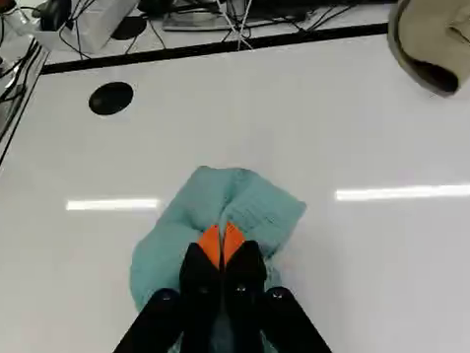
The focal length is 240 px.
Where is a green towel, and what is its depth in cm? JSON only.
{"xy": [181, 229], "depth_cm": 18.2}
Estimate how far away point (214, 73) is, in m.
0.442
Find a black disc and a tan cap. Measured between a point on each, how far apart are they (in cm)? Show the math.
Black disc: pixel (110, 99), depth ≈ 44.4 cm
Tan cap: pixel (463, 34), depth ≈ 37.7 cm
Gap across the image ≈ 62.2 cm
Depth gap = 44.4 - 37.7 = 6.7 cm
Distance = √(gap across the image² + depth gap²) = √(62.2² + 6.7²) = 62.6 cm
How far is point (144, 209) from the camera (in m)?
0.336
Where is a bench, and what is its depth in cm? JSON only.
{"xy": [358, 294], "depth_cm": 26.2}
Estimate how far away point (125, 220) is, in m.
0.332
